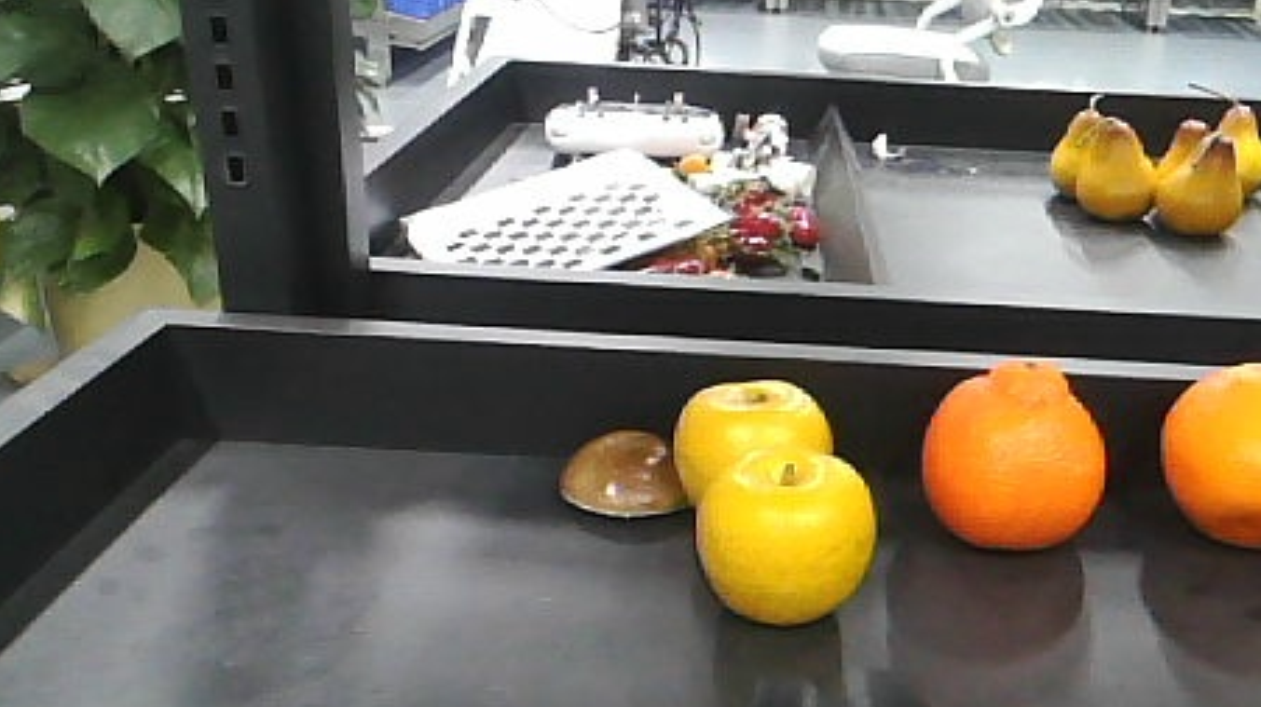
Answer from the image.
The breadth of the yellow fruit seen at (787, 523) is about 3.2 in.
